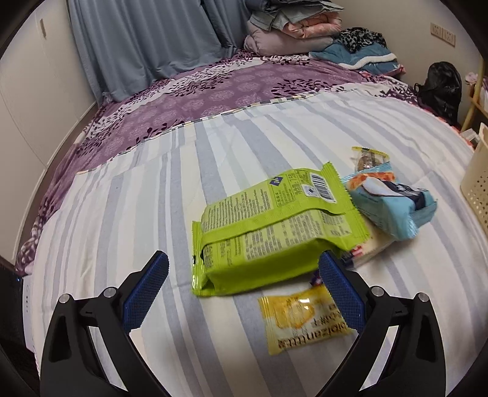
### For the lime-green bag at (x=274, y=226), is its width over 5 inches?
No

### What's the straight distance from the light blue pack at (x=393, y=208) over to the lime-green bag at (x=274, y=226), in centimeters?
9.3 centimeters

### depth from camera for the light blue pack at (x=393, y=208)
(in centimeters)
10.5 centimeters

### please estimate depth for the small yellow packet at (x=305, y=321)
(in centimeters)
11.9 centimeters

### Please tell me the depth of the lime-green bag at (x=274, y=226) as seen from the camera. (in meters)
0.125 meters

